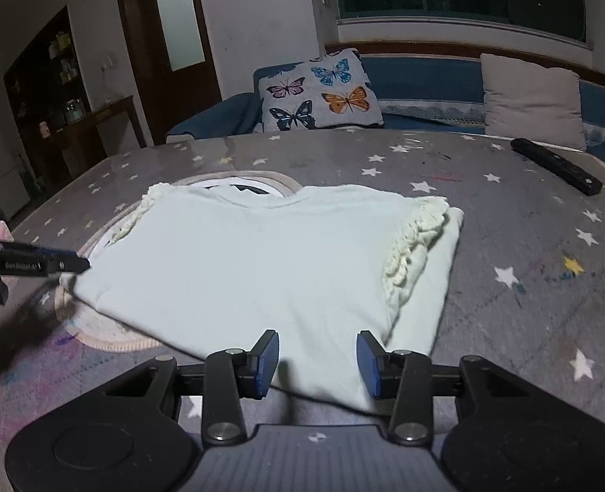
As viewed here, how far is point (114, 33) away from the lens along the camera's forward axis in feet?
6.609

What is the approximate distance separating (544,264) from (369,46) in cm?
213.7

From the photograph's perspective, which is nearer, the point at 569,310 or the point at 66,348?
the point at 569,310

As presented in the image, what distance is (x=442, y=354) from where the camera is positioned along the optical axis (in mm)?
173

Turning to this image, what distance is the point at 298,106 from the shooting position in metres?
1.537

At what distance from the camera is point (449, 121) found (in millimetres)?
1550

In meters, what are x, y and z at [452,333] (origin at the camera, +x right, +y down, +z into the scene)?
(0.096, 0.055, 0.183)

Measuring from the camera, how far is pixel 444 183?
34.1 centimetres

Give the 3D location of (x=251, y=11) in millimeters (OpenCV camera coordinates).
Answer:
(-359, -1568, 1694)

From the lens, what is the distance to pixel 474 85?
1.404 metres

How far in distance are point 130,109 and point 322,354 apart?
3.071m

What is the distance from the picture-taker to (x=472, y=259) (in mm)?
234

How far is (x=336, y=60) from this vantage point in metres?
1.531

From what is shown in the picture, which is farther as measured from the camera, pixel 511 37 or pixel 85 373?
pixel 511 37

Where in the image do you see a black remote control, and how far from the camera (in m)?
(556,171), 0.327 m

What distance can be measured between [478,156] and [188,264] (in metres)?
0.399

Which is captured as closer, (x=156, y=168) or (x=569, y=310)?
(x=569, y=310)

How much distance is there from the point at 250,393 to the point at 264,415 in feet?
0.284
